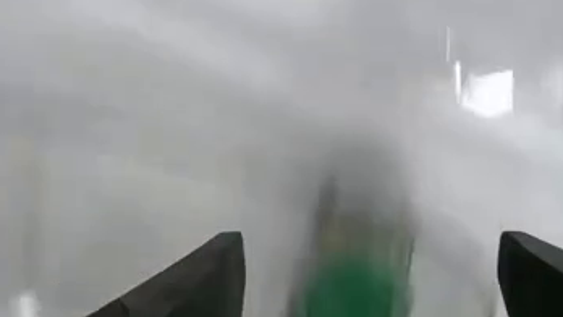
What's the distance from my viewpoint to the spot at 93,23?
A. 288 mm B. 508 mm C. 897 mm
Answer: A
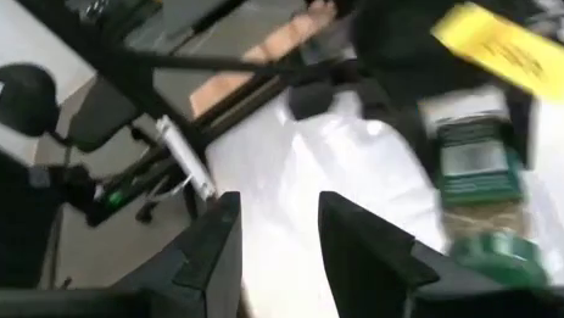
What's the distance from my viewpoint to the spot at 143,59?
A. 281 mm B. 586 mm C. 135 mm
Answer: B
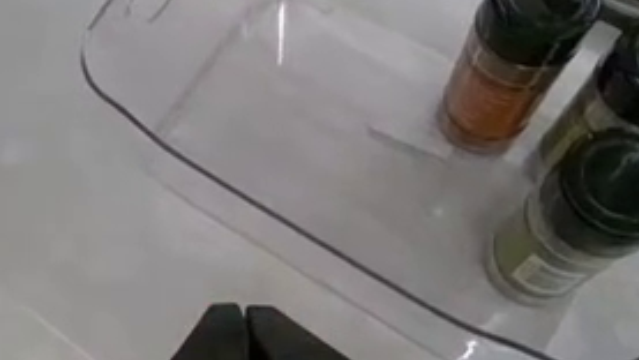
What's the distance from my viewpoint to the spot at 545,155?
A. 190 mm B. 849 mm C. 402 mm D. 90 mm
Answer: C
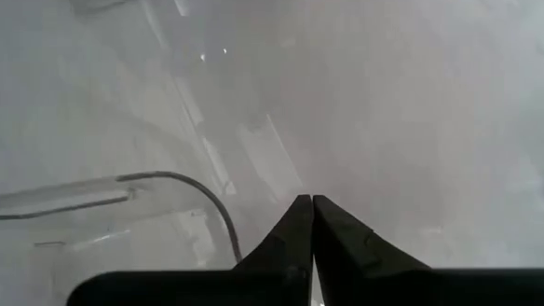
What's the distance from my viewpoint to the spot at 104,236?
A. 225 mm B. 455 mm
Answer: A
